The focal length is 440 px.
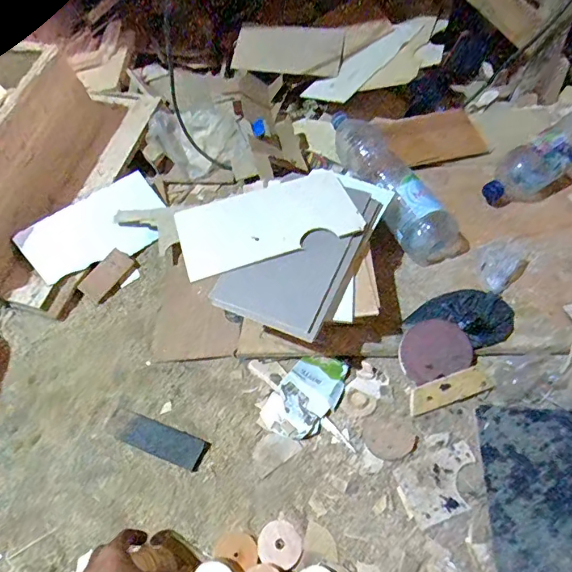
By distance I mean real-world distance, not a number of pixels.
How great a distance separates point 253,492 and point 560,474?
37.5cm

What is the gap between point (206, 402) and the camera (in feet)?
2.073

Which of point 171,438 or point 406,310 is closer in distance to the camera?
point 171,438

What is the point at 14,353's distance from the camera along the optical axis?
71.2cm

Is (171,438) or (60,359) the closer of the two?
(171,438)

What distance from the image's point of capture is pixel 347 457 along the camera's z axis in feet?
1.872

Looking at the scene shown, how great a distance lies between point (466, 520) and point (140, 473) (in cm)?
41.2

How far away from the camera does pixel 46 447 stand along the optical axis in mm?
618

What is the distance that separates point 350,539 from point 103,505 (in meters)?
0.318

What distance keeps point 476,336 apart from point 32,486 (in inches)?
25.35

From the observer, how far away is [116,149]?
83.5 centimetres

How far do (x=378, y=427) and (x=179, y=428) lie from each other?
0.271m

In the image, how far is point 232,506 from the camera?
0.552 meters

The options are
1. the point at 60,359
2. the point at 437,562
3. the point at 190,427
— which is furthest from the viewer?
the point at 60,359

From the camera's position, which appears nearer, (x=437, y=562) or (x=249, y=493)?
(x=437, y=562)

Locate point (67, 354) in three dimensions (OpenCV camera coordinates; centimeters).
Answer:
(-34.7, 10.9, 70.0)

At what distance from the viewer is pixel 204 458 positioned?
582 mm

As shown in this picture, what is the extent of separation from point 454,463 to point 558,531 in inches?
4.87

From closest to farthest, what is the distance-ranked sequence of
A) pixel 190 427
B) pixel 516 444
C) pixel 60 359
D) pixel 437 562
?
pixel 437 562, pixel 516 444, pixel 190 427, pixel 60 359

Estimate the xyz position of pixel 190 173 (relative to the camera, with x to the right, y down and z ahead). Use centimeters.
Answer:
(-18.4, -21.8, 85.5)

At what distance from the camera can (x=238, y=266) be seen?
580mm

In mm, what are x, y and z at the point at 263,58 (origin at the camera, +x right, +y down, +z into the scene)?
(-47, -465, 900)

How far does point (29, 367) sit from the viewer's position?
2.277ft
